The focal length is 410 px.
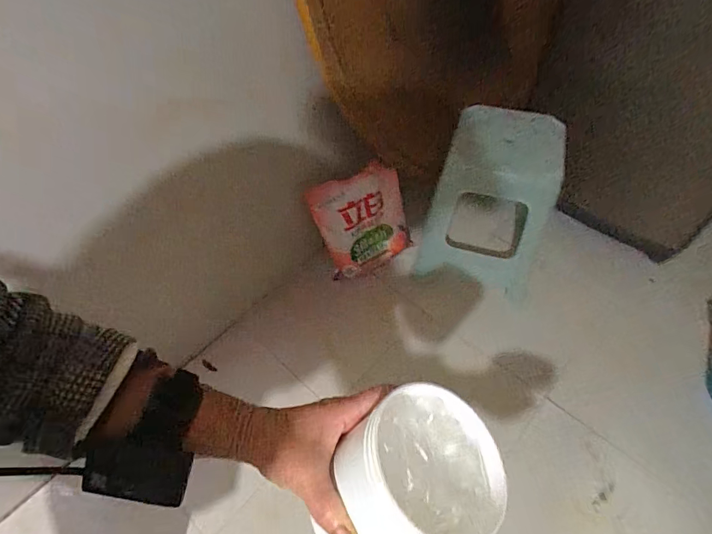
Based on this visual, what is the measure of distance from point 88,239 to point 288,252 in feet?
1.772

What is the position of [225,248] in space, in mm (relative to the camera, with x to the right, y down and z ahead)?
(-396, -57, 1253)

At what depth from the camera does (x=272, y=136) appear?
40.53 inches

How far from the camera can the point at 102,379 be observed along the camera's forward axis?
0.989ft

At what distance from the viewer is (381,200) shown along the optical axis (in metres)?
1.286

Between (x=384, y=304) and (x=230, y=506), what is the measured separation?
2.187ft

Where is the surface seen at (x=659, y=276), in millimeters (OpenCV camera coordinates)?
(957, 30, 1307)

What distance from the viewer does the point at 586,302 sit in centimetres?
113.7

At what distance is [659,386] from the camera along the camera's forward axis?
1.015 meters

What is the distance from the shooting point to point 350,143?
1.097 m

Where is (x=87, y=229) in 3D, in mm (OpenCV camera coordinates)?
(-706, -100, 1090)

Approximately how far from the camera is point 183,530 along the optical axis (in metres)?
0.910

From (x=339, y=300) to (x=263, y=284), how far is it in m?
0.243

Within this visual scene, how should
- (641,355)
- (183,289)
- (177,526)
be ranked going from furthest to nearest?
(183,289), (641,355), (177,526)

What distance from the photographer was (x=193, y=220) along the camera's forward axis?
1.197 meters

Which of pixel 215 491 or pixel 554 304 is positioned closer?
pixel 215 491

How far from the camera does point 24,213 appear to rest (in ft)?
3.326

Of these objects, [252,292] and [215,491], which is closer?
[215,491]

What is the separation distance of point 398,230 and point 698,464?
3.087 ft

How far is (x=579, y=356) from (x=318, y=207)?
819 millimetres

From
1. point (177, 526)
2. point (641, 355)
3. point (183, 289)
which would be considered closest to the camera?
point (177, 526)

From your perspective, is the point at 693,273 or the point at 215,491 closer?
the point at 215,491

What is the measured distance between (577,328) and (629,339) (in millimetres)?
128
